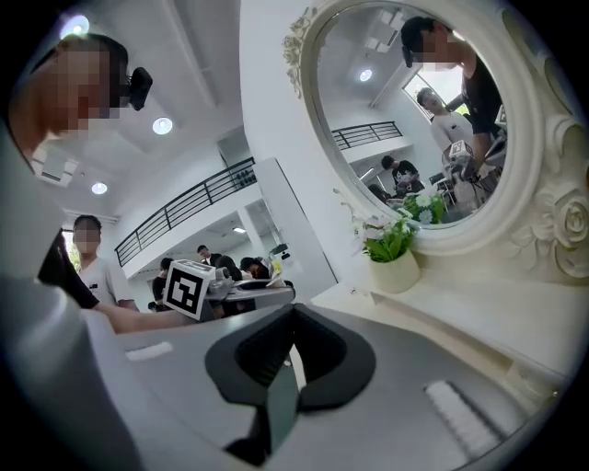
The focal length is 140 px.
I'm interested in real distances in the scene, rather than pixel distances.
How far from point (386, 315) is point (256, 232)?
327.6cm

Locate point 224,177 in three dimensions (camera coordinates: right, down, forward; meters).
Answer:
(-1.983, -1.652, 3.519)

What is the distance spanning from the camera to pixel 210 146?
3535 millimetres

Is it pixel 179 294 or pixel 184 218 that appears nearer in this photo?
pixel 179 294

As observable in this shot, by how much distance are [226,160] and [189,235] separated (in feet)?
8.324

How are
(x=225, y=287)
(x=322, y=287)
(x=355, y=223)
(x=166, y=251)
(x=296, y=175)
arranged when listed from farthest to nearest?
(x=166, y=251)
(x=322, y=287)
(x=296, y=175)
(x=355, y=223)
(x=225, y=287)

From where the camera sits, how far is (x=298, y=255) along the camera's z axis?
129.5 cm

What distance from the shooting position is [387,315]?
316mm

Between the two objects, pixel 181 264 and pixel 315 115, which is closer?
pixel 181 264

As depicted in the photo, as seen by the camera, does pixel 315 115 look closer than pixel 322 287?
Yes

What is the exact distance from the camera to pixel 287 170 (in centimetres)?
113.9

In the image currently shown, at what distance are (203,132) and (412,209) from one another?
17.964 feet

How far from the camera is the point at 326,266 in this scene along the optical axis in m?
1.312

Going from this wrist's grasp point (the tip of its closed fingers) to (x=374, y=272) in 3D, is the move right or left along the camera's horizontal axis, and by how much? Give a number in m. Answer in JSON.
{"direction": "right", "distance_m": 0.214}

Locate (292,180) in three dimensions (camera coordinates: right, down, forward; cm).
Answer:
(-1.8, -47.7, 116.1)

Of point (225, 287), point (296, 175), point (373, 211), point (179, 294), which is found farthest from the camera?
point (296, 175)

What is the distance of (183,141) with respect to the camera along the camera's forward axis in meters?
3.257

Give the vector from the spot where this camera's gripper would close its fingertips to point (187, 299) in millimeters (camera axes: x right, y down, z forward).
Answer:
(-132, 30, 39)

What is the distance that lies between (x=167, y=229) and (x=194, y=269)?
15.649ft

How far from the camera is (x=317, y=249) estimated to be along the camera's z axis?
130.7cm

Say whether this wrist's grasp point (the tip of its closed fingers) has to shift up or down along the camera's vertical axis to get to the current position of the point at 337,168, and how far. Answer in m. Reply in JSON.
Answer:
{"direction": "up", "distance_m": 0.285}

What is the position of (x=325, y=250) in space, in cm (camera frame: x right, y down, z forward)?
(28.1, 13.8, 123.9)

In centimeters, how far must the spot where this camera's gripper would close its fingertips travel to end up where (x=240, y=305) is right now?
10.4

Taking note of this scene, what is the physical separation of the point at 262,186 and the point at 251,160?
2.988m

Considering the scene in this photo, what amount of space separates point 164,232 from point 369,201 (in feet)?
16.464

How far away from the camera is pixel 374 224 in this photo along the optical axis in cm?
27.8

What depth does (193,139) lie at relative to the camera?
3336 mm
